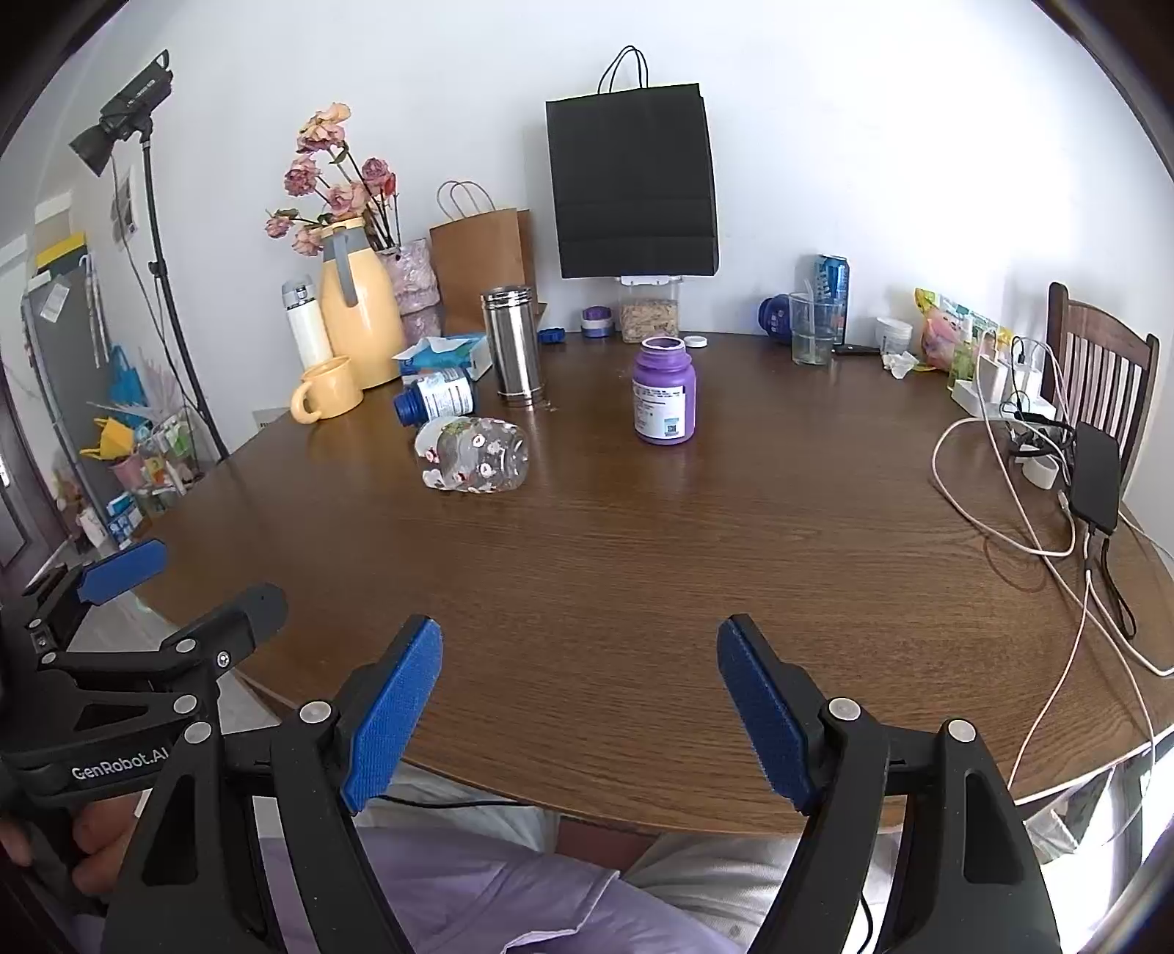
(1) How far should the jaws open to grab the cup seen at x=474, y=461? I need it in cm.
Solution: 6.8 cm
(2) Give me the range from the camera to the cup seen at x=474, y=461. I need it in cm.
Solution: 37.5 cm
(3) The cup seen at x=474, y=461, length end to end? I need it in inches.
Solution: 4.0 in
